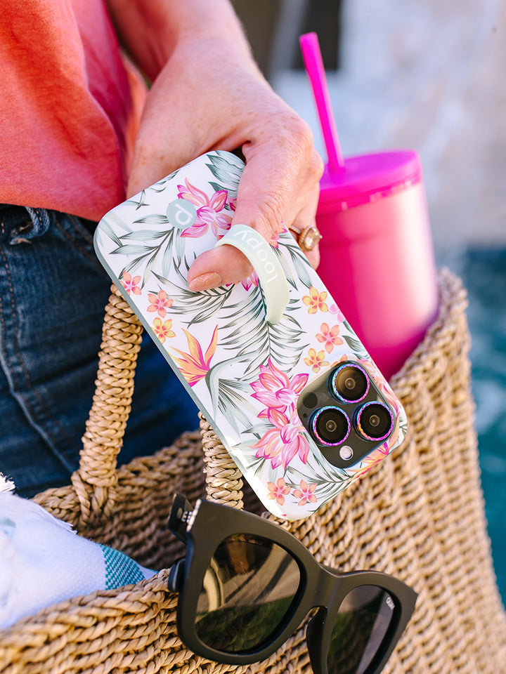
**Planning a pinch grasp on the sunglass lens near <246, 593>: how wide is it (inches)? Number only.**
2.0

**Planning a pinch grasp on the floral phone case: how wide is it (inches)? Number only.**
3.0

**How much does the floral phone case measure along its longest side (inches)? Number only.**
6.3

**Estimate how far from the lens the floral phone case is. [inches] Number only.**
13.8

